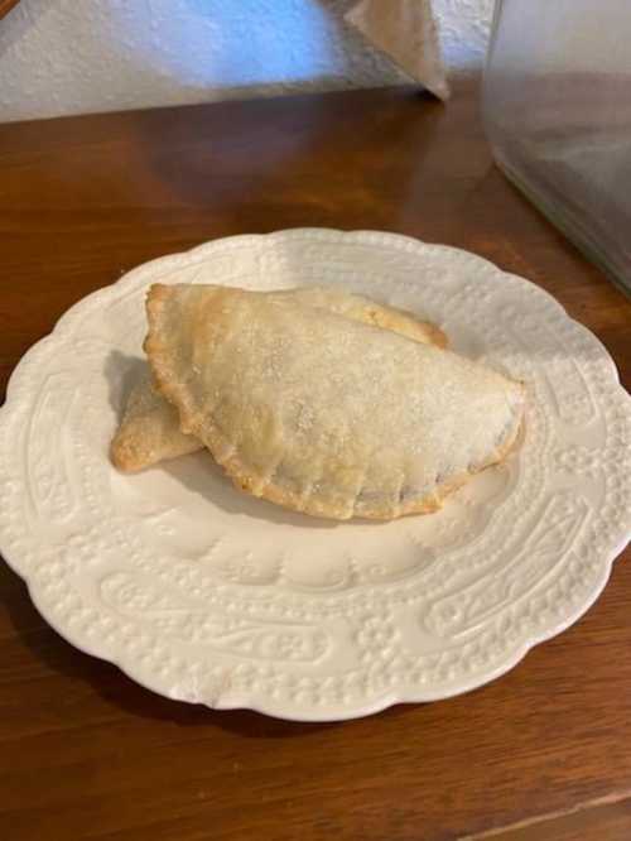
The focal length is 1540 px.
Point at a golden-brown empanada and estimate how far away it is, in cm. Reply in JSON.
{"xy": [327, 402], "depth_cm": 47.7}
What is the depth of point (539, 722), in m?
0.44
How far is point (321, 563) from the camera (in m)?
0.47
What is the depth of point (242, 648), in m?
0.43
